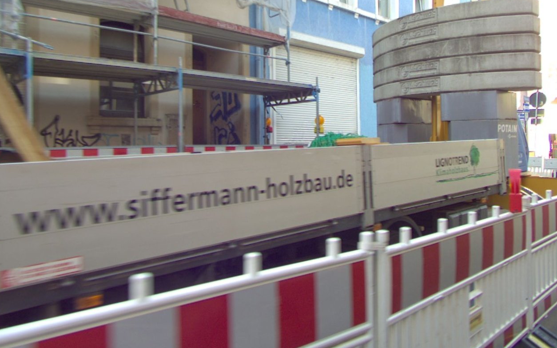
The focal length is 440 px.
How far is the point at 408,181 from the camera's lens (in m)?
3.97

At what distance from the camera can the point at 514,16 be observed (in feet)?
23.6

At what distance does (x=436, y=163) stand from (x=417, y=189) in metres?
0.40

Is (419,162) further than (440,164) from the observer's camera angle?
No

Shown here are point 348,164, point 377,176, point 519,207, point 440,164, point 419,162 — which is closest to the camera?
point 348,164

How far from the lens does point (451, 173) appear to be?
4.57m

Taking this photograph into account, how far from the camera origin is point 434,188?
4346mm

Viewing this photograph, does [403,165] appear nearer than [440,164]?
Yes

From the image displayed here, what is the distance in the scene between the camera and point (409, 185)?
404 cm

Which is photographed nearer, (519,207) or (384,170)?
(384,170)

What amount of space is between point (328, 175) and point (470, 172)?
2312 millimetres

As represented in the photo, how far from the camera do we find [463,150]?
15.6 feet

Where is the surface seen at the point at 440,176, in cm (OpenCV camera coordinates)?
(157, 1, 443)

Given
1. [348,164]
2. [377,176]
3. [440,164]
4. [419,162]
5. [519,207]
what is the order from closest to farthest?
[348,164], [377,176], [419,162], [440,164], [519,207]

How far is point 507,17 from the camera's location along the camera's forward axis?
7245 millimetres

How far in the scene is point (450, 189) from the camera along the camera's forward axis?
453 cm

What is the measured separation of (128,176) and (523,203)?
6.28 metres

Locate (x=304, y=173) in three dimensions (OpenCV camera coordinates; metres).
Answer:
(0.18, -0.01, 3.14)

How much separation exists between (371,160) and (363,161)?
0.10 metres

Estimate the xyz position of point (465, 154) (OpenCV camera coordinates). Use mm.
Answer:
(1954, -213, 4785)

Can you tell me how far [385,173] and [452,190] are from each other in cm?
113

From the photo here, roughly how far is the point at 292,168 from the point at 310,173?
164 millimetres

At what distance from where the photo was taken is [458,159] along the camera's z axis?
472 centimetres
